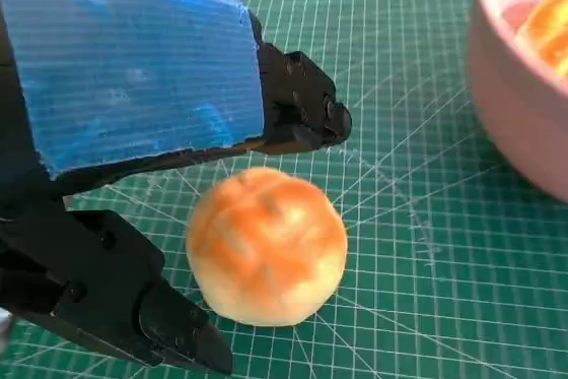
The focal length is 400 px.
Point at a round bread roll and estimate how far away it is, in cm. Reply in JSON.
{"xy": [266, 235], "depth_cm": 16.5}
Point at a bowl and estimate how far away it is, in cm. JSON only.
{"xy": [535, 114], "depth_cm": 14.8}
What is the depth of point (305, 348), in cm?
18.7
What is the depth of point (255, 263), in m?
0.160
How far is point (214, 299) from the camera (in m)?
0.167
